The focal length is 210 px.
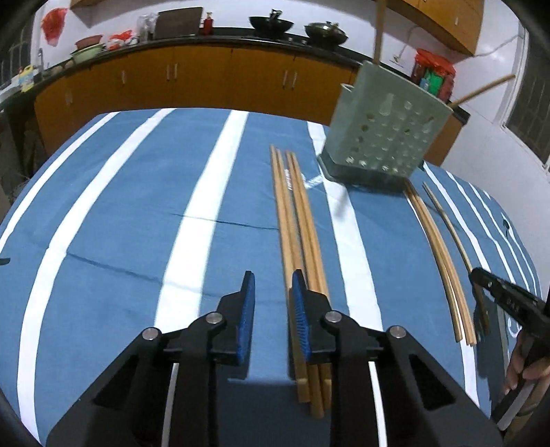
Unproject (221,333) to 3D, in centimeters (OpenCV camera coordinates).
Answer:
(-2.0, 4.2, 7.1)

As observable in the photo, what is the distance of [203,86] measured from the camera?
1086 mm

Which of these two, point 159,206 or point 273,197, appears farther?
point 273,197

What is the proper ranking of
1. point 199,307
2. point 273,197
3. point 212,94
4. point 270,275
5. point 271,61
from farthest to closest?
point 212,94, point 271,61, point 273,197, point 270,275, point 199,307

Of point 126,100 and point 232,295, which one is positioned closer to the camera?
point 232,295

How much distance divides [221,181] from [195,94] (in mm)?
1294

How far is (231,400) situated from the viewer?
0.283 ft

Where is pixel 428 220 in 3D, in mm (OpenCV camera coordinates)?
(198, -3, 223)

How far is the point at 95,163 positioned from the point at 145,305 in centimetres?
20.1

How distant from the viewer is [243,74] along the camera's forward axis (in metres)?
1.049

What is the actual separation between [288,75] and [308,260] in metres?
1.293

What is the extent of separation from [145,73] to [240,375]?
62.44 inches

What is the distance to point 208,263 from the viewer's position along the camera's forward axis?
0.469 ft

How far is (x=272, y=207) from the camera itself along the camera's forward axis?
19.1cm

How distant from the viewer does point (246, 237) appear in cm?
16.3

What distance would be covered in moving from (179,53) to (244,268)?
55.48 inches

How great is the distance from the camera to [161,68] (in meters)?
0.940

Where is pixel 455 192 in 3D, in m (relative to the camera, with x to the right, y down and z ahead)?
(0.395, -0.067, 0.336)

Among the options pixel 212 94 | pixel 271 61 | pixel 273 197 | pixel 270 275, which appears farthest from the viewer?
pixel 212 94

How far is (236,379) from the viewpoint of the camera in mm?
96

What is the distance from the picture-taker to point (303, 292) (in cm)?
9.8

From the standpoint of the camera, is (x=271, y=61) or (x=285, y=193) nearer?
(x=285, y=193)

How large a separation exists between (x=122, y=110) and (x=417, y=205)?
5.804ft
